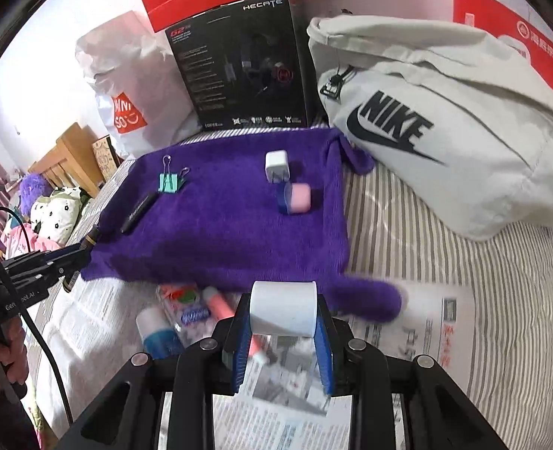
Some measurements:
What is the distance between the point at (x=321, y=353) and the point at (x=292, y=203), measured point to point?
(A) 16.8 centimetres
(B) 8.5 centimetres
(A) 16.8 centimetres
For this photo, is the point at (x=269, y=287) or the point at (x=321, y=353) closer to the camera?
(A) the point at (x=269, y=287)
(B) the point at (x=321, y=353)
(B) the point at (x=321, y=353)
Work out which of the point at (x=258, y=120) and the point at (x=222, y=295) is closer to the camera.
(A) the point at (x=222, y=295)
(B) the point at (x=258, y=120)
(A) the point at (x=222, y=295)
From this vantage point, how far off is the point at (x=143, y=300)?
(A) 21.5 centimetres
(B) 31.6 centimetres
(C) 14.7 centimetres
(A) 21.5 centimetres
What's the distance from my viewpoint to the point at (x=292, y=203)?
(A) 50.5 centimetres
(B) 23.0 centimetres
(B) 23.0 centimetres
